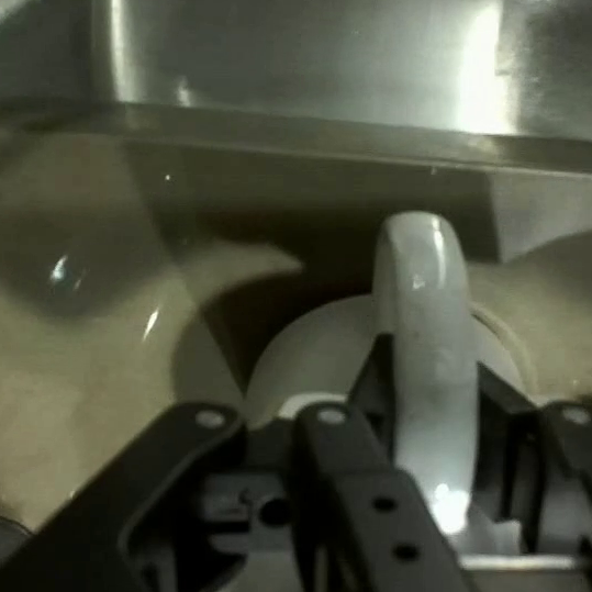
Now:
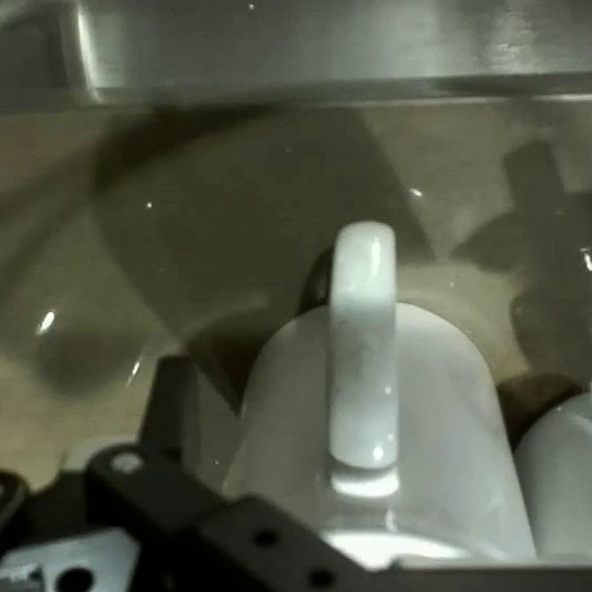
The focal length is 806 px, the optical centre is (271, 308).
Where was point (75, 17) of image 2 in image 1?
out of view
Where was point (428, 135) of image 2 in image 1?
[511, 208]
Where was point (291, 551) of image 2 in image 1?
on the gripper
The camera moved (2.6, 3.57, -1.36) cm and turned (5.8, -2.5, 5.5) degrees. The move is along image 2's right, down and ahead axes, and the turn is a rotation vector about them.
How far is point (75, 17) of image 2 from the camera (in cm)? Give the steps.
Same point in image 1: out of view, so can't triangulate
Depth ≈ 37.6 cm
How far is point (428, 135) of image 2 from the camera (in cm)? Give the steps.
Same point in image 1: (511, 208)
Lens distortion: small
Without the rotation = (511, 208) rotated by (-5.8, 2.5, -5.5) degrees = (541, 265)
Parallax in y = 265 - 135 = 130 px
Pixels from centre = 265 - 308 = -43 px
Depth = (focal length · move down - pixels from centre · move ahead) / parallax = (806 · 3.57 - (-43) · (-1.36)) / 130 = (2877.42 - 58.48) / 130 = 2818.94 / 130 = 21.7 cm
